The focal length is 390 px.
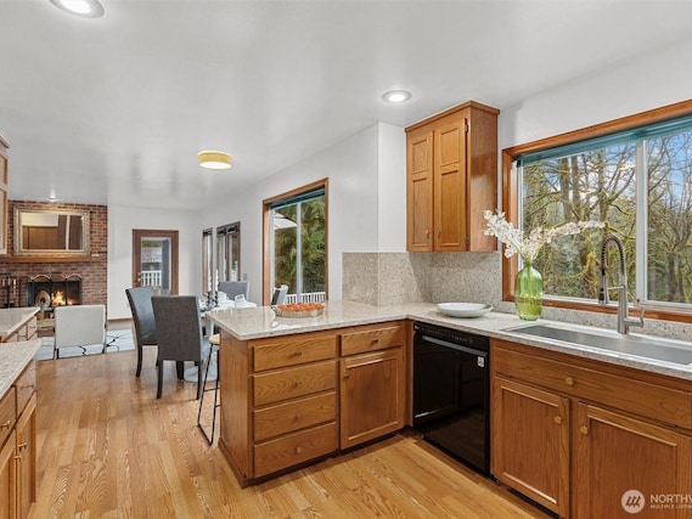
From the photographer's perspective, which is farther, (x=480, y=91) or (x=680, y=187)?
(x=480, y=91)

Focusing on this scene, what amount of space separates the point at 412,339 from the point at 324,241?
76.5 inches

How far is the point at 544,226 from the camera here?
2.77m

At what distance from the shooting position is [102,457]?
2549mm

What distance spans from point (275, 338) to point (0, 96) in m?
2.45

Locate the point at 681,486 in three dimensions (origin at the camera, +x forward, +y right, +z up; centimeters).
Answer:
(150, 129, -88)

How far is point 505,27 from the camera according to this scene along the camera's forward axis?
1.85 m

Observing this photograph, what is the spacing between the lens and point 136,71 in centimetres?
224

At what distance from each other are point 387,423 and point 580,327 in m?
1.39

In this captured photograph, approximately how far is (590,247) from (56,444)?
3.89 metres

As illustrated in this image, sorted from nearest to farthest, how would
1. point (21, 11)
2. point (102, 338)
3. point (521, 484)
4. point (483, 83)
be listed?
1. point (21, 11)
2. point (521, 484)
3. point (483, 83)
4. point (102, 338)

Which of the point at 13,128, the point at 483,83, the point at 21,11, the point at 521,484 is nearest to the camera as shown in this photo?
the point at 21,11

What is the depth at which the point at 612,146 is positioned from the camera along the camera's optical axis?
240cm

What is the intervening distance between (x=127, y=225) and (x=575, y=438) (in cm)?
871

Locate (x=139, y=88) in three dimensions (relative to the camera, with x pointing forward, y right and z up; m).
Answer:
(2.46, -1.31, 1.09)

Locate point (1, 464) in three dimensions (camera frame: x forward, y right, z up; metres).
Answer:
(1.30, -1.16, -0.69)

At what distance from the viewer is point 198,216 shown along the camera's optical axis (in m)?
9.00

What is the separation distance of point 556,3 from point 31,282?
917 centimetres

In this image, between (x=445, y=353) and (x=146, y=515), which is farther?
(x=445, y=353)

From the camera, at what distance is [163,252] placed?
8902 millimetres

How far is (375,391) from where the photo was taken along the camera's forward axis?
2638 mm

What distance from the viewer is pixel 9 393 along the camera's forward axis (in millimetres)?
1433

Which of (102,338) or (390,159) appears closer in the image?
(390,159)
